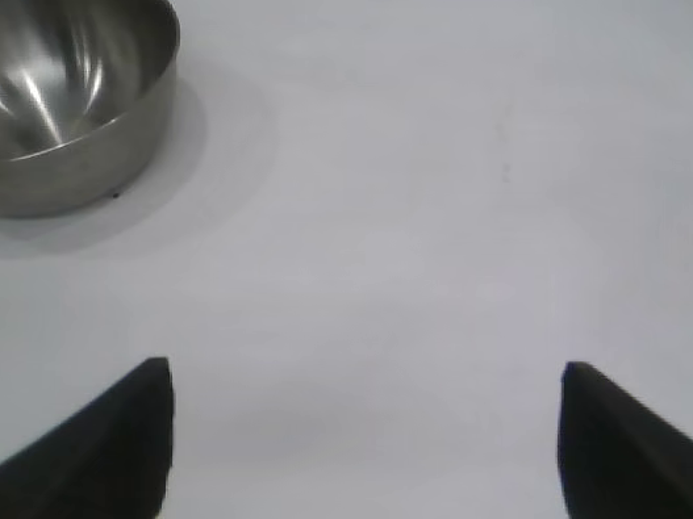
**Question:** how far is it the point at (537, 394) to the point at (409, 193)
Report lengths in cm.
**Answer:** 15.4

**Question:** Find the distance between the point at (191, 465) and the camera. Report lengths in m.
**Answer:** 0.332

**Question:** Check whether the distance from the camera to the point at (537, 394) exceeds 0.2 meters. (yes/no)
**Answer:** yes

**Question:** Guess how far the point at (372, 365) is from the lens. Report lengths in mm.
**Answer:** 361

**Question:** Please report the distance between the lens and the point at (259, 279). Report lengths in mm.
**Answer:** 398

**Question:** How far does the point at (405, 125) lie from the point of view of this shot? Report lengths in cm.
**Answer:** 47.7

